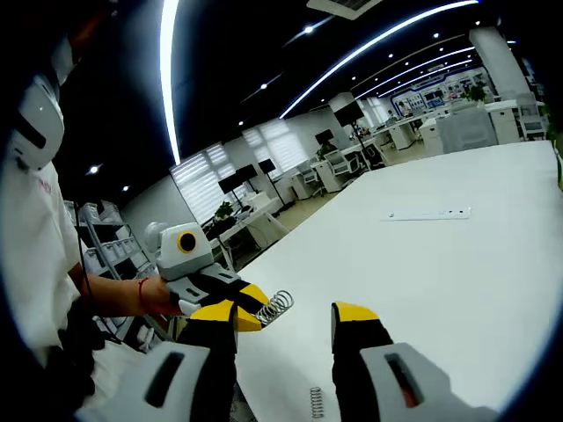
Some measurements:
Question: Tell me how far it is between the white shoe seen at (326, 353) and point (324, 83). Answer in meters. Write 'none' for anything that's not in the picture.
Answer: none

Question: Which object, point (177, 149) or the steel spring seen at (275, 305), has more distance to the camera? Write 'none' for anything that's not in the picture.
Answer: point (177, 149)

